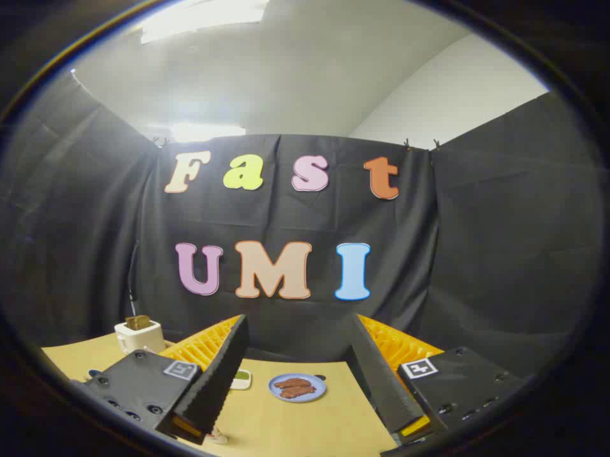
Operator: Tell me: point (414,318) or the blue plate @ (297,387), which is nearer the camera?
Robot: The blue plate @ (297,387) is nearer.
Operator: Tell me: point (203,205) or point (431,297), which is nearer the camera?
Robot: Point (431,297) is nearer.
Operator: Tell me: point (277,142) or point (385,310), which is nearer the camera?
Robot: Point (385,310) is nearer.
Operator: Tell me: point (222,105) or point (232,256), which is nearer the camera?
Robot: Point (232,256) is nearer.
